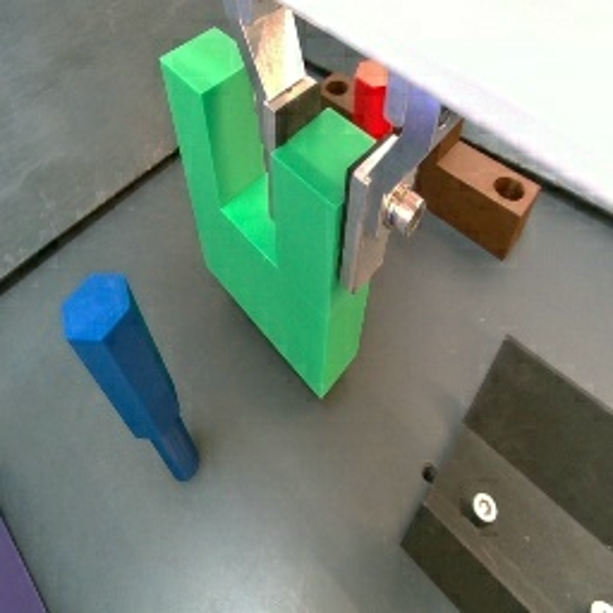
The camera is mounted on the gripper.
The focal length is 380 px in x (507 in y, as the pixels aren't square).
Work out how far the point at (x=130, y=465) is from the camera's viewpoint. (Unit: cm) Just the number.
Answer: 19.7
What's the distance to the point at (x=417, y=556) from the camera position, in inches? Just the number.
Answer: 6.4
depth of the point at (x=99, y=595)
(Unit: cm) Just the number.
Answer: 16.9
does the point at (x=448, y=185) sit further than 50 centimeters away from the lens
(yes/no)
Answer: no
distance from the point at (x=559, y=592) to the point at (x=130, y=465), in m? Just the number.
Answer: 0.205
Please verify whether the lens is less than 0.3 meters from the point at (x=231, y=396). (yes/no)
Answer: yes
